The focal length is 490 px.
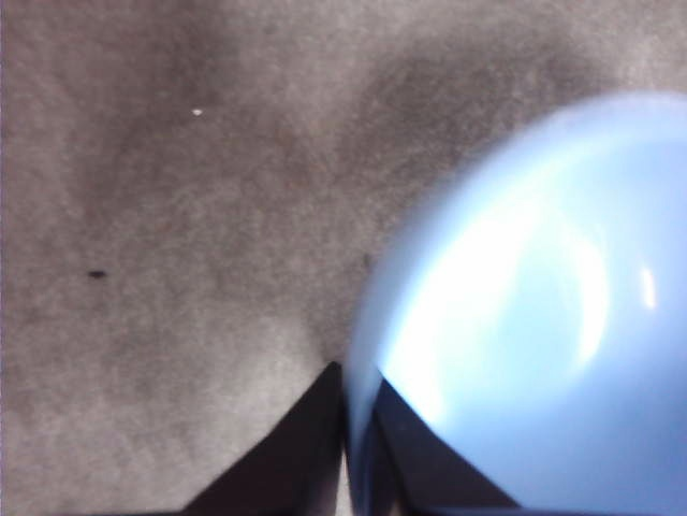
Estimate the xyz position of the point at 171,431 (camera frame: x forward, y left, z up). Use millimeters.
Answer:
(134, 49, -47)

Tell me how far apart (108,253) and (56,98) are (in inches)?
1.47

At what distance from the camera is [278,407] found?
0.145m

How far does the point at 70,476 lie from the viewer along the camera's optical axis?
0.126 m

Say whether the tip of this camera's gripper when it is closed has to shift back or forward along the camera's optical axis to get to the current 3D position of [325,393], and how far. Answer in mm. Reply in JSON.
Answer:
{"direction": "back", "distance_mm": 21}

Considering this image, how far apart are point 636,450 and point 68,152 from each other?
0.587 ft

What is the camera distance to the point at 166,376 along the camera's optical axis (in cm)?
13.2

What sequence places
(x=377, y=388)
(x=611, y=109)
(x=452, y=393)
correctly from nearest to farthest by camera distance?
(x=377, y=388) < (x=452, y=393) < (x=611, y=109)

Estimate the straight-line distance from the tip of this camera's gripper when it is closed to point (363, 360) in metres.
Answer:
0.014

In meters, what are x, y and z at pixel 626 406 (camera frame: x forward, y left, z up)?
(0.153, -0.086, -0.046)

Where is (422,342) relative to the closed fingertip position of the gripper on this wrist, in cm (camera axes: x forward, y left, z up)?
(1.8, -1.9, 0.5)

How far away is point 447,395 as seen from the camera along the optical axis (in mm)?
145

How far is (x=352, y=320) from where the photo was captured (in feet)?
0.495

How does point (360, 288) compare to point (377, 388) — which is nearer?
point (377, 388)

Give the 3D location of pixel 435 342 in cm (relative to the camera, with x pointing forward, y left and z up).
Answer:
(14.2, -2.4, -2.4)

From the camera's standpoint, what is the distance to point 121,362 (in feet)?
0.416

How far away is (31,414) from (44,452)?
0.011 meters

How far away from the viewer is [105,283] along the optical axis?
12.2 centimetres

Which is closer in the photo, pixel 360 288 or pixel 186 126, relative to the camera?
pixel 186 126

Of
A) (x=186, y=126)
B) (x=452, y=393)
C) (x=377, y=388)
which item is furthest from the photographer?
(x=452, y=393)

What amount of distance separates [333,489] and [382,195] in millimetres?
83

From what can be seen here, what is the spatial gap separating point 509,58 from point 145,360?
14.2 cm

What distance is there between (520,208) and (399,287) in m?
0.042

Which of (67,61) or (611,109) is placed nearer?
(67,61)

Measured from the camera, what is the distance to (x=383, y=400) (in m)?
0.099

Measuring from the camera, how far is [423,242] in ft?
0.455

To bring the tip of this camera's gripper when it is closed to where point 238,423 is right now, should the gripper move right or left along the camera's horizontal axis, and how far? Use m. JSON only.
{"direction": "left", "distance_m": 0.034}
